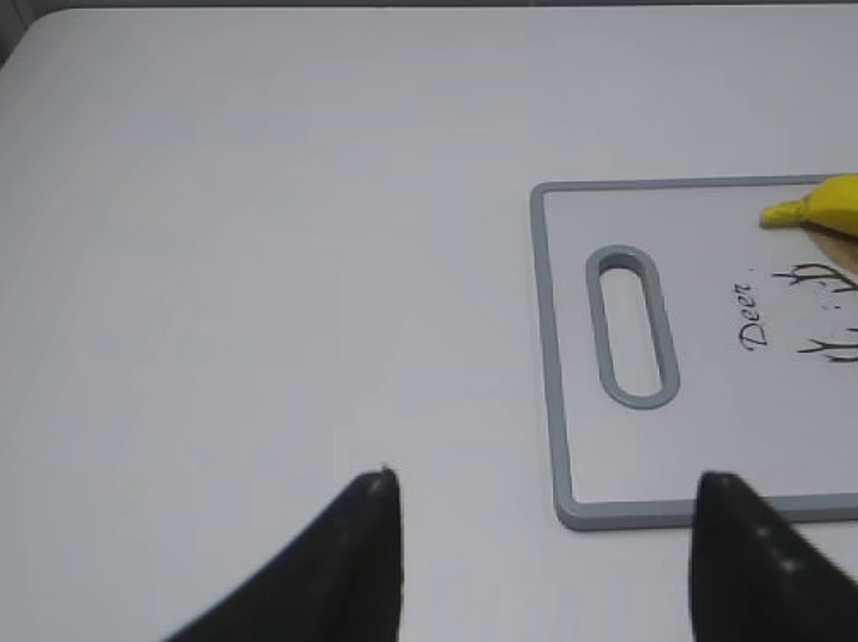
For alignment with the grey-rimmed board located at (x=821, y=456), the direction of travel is right.
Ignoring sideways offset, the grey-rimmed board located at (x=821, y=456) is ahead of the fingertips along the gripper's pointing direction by 0.248 m.
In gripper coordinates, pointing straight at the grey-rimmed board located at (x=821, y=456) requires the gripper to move down.
